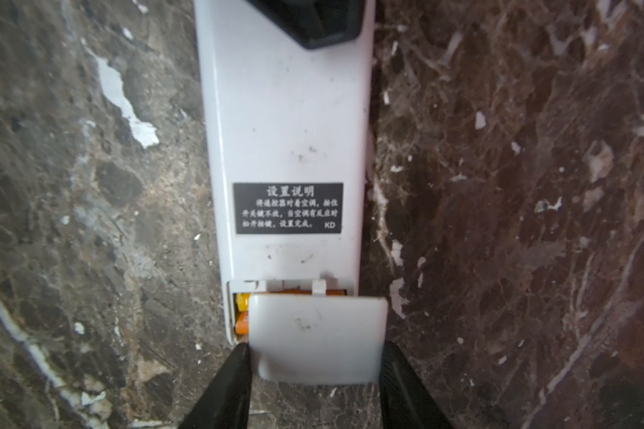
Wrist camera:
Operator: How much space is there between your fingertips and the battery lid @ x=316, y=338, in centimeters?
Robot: Approx. 1.2 centimeters
